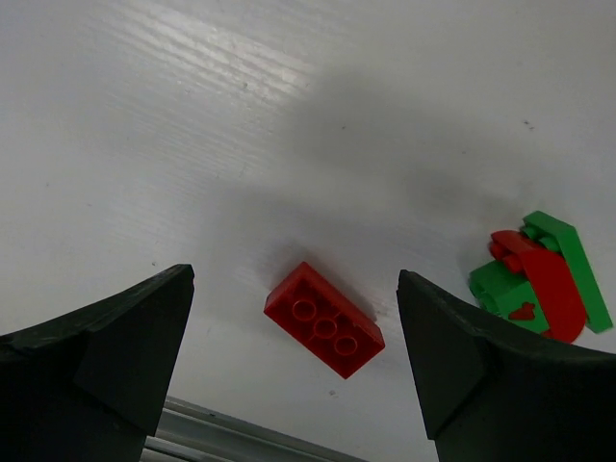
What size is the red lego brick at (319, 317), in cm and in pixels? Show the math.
Physical size ≈ 6.5 cm
Opposite edges: (280, 283), (368, 360)
Size in the image = √((368 − 280)² + (360 − 283)²) = 117 px
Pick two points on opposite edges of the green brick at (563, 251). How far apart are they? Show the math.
Physical size ≈ 6.6 cm
Opposite edges: (536, 212), (611, 321)
Size in the image = √((611 − 536)² + (321 − 212)²) = 132 px
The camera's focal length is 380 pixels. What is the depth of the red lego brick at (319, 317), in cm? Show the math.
Depth = focal length × physical size / size in the image = 380 × 6.5 / 117 = 21.1 cm
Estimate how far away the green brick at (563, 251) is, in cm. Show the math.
Depth = focal length × physical size / size in the image = 380 × 6.6 / 132 = 19.0 cm
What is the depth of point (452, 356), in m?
0.092
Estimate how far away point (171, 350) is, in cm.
12.9
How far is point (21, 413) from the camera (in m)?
0.062
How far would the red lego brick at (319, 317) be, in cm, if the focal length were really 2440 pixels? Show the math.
Depth = focal length × physical size / size in the image = 2440 × 6.5 / 117 = 135.6 cm
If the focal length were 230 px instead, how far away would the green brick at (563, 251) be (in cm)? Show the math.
Depth = focal length × physical size / size in the image = 230 × 6.6 / 132 = 11.5 cm
